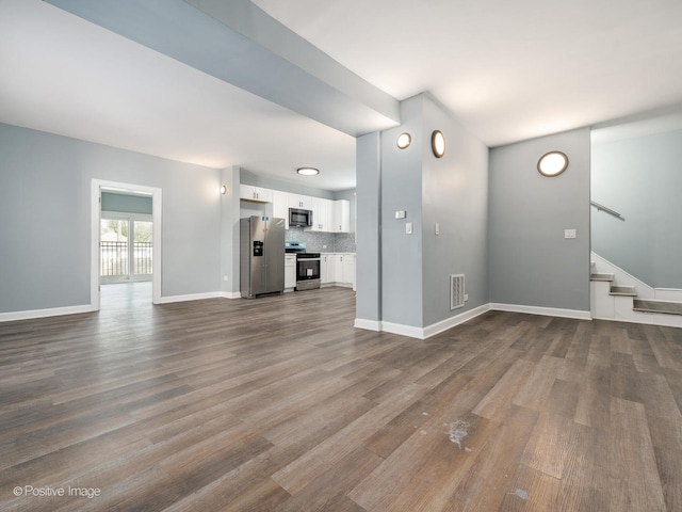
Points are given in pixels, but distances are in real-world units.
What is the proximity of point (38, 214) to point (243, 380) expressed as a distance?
4373 millimetres

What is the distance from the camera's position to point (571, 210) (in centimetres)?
426

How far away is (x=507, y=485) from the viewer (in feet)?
3.87

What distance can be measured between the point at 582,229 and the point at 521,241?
750 mm

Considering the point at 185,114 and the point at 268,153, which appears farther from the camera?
the point at 268,153

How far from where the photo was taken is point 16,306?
161 inches

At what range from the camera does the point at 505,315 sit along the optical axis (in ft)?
14.6

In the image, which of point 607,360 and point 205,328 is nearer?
point 607,360

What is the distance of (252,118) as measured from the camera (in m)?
3.88

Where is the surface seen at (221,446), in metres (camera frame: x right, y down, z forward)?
(-0.56, 0.89, 1.42)

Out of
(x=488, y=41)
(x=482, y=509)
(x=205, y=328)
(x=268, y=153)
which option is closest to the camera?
(x=482, y=509)

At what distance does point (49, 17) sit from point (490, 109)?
411cm

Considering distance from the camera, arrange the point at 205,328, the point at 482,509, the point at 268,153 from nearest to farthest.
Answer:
the point at 482,509
the point at 205,328
the point at 268,153

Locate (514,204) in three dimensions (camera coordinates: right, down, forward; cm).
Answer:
(271, -81, 475)

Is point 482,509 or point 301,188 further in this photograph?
point 301,188

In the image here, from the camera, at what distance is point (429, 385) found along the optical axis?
208 centimetres

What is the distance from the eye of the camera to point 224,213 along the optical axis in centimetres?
625

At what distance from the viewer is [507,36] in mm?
2367

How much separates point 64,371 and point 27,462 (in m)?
1.26

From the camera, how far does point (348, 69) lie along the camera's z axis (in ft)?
9.07

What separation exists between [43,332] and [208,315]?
1.76m

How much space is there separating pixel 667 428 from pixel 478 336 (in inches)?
68.9

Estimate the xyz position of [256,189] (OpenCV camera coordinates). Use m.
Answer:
(-1.87, -1.47, 6.70)
